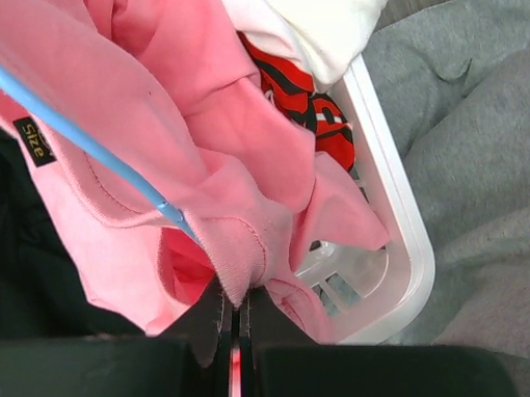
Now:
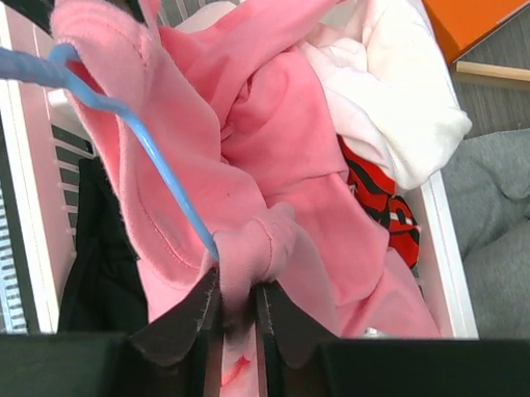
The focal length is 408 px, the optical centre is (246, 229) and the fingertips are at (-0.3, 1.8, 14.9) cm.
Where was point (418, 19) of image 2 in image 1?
out of view
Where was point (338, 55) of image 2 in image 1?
out of view
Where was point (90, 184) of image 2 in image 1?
out of view
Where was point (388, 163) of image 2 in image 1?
[299, 55]
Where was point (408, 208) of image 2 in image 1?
[336, 105]
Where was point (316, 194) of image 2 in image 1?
[230, 107]
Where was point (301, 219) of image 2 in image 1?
[220, 137]
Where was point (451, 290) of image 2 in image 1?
[391, 185]
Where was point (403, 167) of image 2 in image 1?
[320, 59]
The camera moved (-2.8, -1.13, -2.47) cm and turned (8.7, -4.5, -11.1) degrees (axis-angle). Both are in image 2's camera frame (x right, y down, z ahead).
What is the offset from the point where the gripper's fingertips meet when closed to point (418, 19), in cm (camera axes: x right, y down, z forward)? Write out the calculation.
Same point in image 1: out of view, so can't triangulate
Depth ≈ 28.8 cm
Right of the camera ≈ 12.3 cm
Down from the camera ≈ -15.0 cm
Offset = (right, down, depth) - fingertips = (12.3, -15.0, 28.8) - (-0.3, 1.8, 14.9) = (12.6, -16.8, 13.9) cm
Between the fingers? no
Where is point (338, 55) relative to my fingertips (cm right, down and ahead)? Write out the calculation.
Same point in image 1: out of view, so can't triangulate
Depth ≈ 29.6 cm
Right of the camera = (x - centre x) * depth / focal length = (338 - 246) * 29.6 / 408 = 6.7 cm
Down from the camera = (y - centre y) * depth / focal length = (55 - 229) * 29.6 / 408 = -12.6 cm
Offset = (right, down, depth) - fingertips = (6.7, -12.6, 29.6) - (-0.3, 1.8, 14.9) = (7.0, -14.4, 14.7) cm
Between the fingers? no
